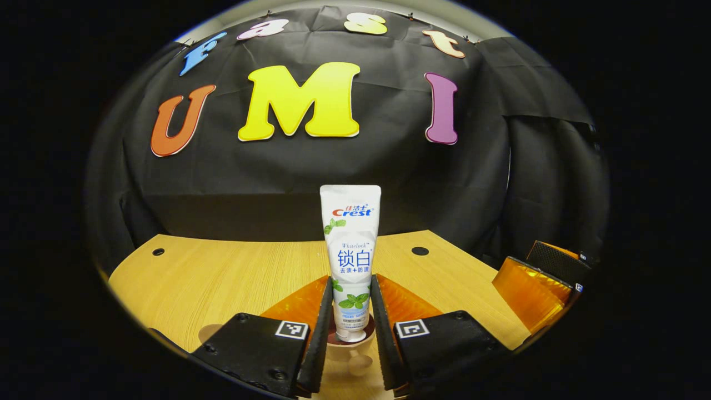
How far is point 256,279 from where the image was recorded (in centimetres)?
30.5

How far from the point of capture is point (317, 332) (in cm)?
6.1

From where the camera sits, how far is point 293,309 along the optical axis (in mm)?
80

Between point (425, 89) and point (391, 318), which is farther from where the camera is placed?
point (425, 89)

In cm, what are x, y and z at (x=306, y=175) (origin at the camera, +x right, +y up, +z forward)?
(-12.4, 8.8, 45.1)

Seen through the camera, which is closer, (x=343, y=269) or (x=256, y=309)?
(x=343, y=269)

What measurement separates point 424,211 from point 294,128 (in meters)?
0.50

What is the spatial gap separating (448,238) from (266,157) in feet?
2.30

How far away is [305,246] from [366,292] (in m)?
0.39

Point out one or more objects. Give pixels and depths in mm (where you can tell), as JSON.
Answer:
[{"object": "white toothpaste tube", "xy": [351, 261], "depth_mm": 105}, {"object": "light wooden desk", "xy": [233, 278], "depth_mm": 288}, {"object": "cup", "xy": [347, 345]}]

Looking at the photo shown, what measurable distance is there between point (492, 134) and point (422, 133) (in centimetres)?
37.2

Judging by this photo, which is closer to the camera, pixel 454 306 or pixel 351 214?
pixel 351 214

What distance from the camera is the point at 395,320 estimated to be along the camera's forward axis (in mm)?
72

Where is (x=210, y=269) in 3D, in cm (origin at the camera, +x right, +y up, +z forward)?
(-33.9, -17.4, 29.0)

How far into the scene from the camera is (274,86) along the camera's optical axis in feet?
1.16

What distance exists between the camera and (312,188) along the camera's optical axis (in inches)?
18.27

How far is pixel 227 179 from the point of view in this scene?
0.39 m

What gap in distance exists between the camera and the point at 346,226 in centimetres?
10.0
